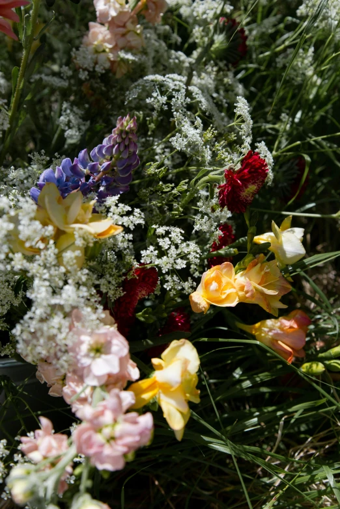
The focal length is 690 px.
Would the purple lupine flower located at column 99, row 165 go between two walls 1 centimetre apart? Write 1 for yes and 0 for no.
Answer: 0
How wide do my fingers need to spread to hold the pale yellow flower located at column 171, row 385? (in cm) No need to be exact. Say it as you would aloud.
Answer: Four centimetres
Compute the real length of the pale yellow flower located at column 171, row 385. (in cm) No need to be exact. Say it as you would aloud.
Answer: Five centimetres
